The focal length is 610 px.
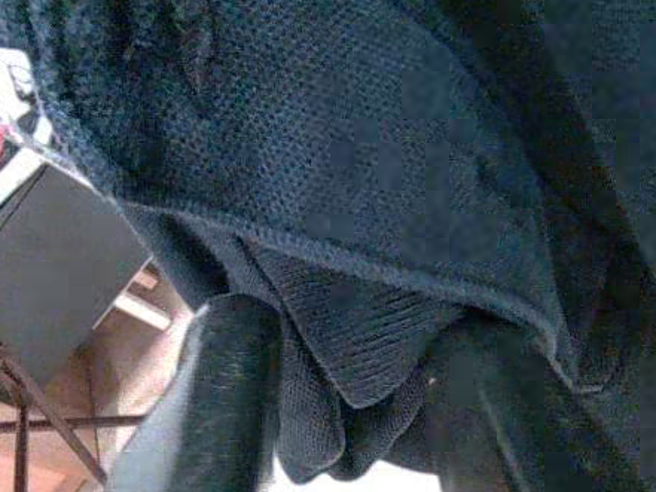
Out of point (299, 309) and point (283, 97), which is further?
point (299, 309)

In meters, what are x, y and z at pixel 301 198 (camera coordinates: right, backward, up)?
(-0.003, -0.072, 0.005)

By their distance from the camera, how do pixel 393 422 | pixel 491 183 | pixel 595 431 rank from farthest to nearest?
pixel 393 422, pixel 491 183, pixel 595 431

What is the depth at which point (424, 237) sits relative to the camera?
8.0 centimetres

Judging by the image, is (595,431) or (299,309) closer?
(595,431)

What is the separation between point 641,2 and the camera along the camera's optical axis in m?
0.066

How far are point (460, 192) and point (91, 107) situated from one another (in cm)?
4.7

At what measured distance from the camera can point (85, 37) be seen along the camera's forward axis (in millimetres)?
61

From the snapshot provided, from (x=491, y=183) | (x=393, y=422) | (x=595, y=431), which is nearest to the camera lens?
(x=595, y=431)

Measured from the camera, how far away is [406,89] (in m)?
0.076

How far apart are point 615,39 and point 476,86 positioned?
19 millimetres

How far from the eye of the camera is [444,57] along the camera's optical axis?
7.9 cm

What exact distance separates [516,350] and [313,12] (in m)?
0.048

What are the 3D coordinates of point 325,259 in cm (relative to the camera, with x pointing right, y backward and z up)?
(0.0, -7.5, -0.2)

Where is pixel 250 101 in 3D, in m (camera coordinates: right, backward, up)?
(-0.009, -0.069, 0.016)

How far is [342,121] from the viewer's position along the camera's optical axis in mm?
73

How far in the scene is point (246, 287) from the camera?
103mm

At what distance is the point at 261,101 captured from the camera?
70 mm

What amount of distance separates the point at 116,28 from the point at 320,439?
0.251 ft

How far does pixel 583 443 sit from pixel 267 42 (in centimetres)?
5.5

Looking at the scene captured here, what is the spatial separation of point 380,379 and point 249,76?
5.0 cm

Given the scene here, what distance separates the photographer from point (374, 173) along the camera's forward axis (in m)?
0.076
